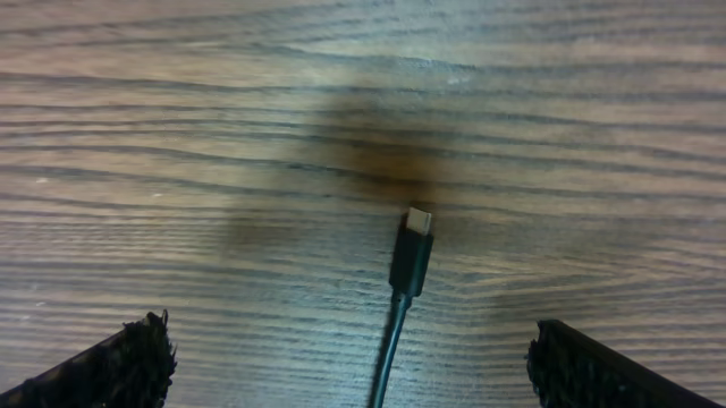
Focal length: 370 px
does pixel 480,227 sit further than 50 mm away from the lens Yes.
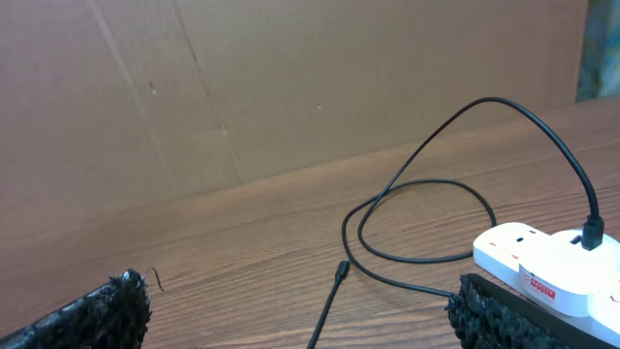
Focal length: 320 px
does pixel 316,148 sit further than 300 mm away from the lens Yes.
